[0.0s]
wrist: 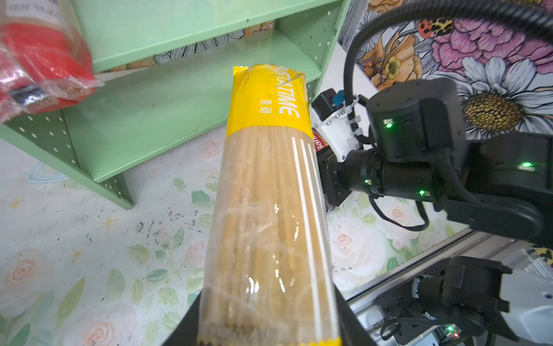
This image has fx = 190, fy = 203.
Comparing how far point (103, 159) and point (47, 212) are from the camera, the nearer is point (103, 159).
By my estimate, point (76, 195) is 40.0 centimetres from the camera.
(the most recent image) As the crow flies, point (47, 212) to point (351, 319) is 56.1 centimetres.
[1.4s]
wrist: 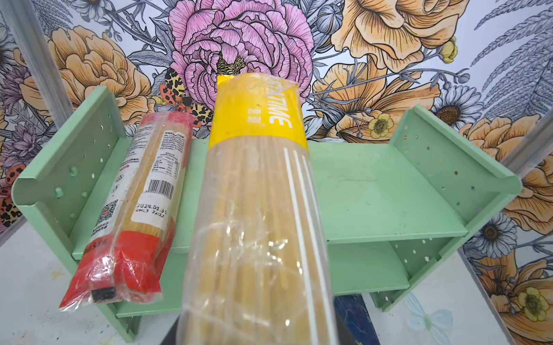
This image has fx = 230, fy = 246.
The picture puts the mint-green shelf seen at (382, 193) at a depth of 36.5 centimetres.
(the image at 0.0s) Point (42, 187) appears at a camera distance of 40.1 centimetres.
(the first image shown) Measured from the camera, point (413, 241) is 43.0 centimetres away.
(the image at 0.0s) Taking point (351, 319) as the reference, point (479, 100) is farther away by 41.4 centimetres.
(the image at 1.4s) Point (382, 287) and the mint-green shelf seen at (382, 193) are 17.0 centimetres apart.
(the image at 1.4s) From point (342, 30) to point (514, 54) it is 34.4 centimetres.
